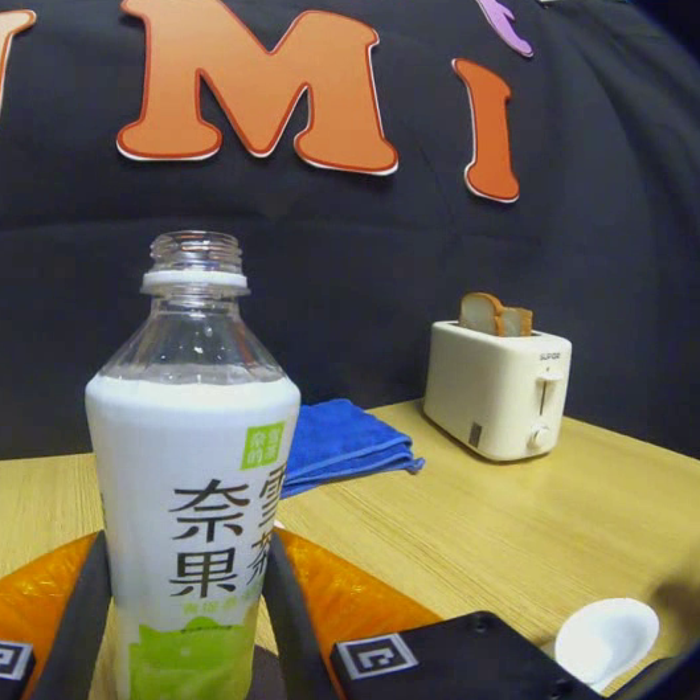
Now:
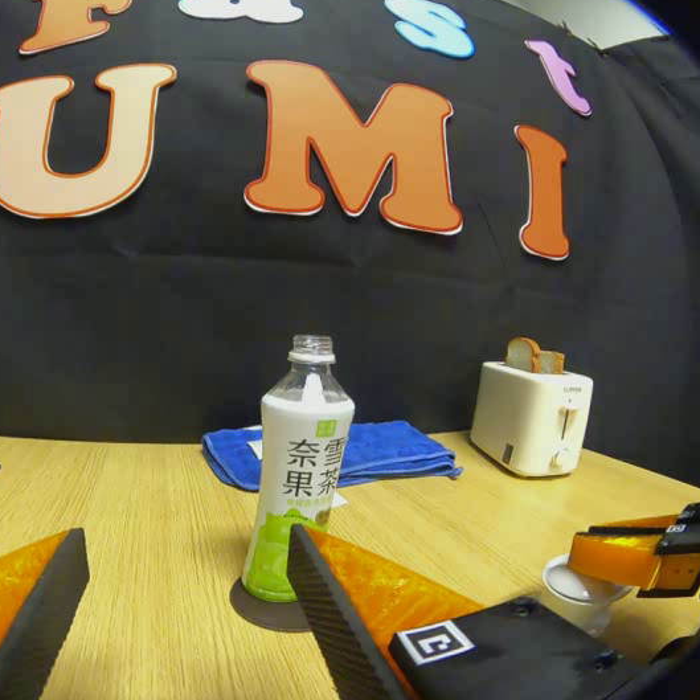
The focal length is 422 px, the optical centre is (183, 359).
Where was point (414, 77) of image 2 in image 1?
[332, 6]
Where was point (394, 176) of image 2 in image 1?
[310, 109]
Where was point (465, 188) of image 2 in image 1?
[397, 122]
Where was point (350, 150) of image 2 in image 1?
[252, 81]
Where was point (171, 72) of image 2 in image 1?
[29, 17]
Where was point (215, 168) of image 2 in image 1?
[78, 116]
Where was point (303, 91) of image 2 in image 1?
[192, 21]
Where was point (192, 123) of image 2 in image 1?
[52, 70]
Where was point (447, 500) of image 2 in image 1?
[410, 502]
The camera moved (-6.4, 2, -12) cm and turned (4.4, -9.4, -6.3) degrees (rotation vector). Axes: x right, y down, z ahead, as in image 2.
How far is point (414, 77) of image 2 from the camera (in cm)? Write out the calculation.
In image 1: (332, 6)
Lens distortion: too large to triangulate
Depth by eye ~ 52.9 cm
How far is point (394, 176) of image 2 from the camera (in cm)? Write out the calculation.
In image 1: (310, 109)
Lens distortion: too large to triangulate
Depth by eye ~ 55.3 cm
